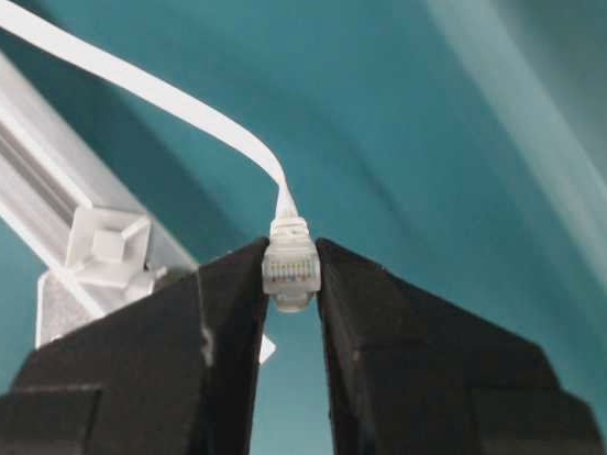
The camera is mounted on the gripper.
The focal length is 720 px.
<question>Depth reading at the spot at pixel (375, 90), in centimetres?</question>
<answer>Close to 25.3 cm.</answer>
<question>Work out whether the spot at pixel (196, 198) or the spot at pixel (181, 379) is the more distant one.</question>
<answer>The spot at pixel (196, 198) sits farther back.</answer>
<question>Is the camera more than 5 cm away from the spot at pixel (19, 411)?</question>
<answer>yes</answer>
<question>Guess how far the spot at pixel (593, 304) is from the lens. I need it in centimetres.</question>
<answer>About 27.4 cm from the camera.</answer>
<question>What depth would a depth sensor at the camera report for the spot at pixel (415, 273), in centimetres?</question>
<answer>Its depth is about 25.6 cm.</answer>
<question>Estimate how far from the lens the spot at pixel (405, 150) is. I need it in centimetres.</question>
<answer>I'd say 25.6 cm.</answer>
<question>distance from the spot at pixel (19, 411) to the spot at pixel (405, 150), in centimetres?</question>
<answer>Close to 20.1 cm.</answer>
